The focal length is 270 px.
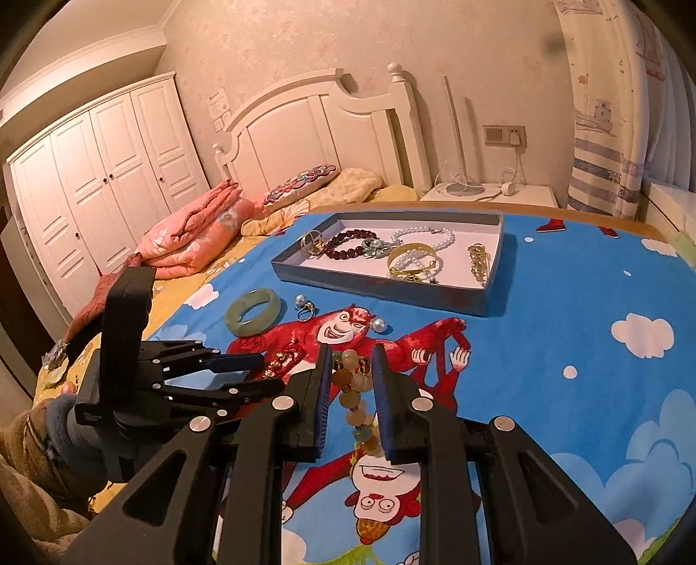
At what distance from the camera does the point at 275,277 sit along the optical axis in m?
0.407

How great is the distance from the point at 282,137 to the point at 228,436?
5.236 feet

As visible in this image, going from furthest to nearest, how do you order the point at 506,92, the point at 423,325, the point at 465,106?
the point at 465,106, the point at 506,92, the point at 423,325

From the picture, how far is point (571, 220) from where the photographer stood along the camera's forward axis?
1.012ft

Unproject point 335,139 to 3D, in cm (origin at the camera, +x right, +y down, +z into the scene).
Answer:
(-7.2, -73.2, 118.3)

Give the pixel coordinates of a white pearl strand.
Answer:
(428, 237)

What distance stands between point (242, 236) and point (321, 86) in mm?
852

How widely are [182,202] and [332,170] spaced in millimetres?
1633

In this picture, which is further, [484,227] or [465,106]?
[465,106]

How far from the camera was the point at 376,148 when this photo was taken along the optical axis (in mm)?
1107

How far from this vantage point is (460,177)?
970mm

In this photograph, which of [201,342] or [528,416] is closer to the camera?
[528,416]

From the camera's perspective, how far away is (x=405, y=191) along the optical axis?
106.7cm

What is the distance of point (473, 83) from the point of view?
0.727 meters

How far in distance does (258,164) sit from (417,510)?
72.94 inches

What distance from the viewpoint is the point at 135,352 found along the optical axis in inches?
4.90

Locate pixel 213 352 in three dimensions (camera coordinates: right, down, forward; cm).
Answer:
(-13.2, 6.3, 23.1)

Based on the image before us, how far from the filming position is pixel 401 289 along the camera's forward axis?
265mm
